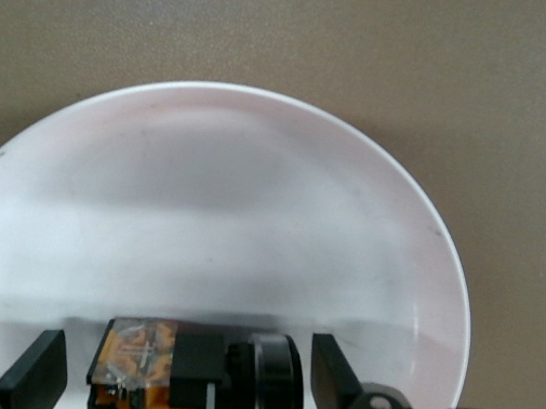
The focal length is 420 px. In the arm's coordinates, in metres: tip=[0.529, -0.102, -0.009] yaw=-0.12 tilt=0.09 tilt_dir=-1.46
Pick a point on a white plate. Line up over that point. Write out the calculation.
White plate: pixel (203, 202)
Where the gripper would land: (192, 343)
Gap right in the image ≈ 0.006 m
Gap up in the image ≈ 0.058 m
Image right, in the arm's axes = (cos(yaw), sin(yaw)) = (cos(-0.12), sin(-0.12)) = (0.993, -0.120)
Image up, in the arm's axes = (-sin(yaw), cos(yaw)) = (0.120, 0.993)
Move = gap right · image right + gap up · image up = 0.006 · (0.993, -0.120) + 0.058 · (0.120, 0.993) = (0.013, 0.057) m
Target = tip + move = (0.529, -0.102) + (0.013, 0.057) = (0.542, -0.045) m
Distance to move = √(0.013² + 0.057²) = 0.058 m
Lined up to begin with (within 0.02 m)? 0.058 ≥ 0.02, so no
